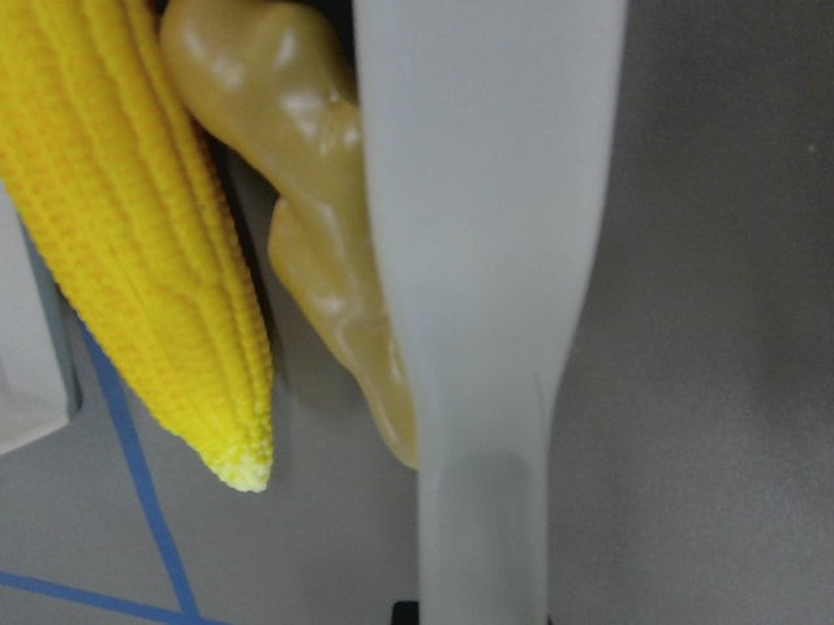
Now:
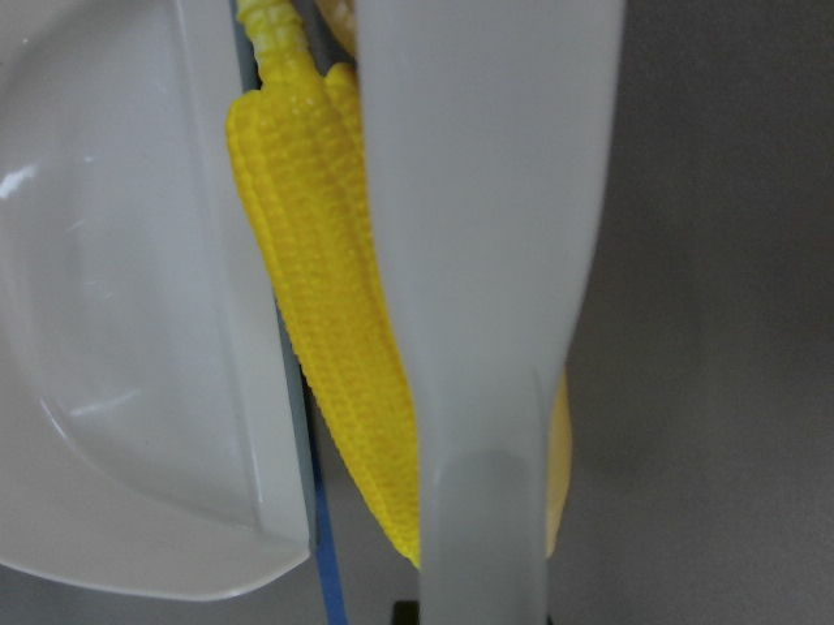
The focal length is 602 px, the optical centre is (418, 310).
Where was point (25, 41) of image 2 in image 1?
out of view
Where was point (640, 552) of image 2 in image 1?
hidden
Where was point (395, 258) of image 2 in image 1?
moved
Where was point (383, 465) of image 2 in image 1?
[115, 325]
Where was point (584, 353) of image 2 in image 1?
hidden
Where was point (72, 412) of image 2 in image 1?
out of view
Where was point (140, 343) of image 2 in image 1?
out of view
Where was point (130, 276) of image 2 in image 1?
out of view
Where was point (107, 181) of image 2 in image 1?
out of view
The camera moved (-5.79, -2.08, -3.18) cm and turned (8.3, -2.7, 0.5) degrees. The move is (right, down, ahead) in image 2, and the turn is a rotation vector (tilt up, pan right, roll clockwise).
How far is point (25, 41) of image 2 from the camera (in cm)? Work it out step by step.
Match in image 1: out of view, so can't triangulate
Estimated depth ≈ 23.3 cm
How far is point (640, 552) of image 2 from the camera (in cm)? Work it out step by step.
Match in image 1: hidden, so can't triangulate
Estimated depth ≈ 21.0 cm
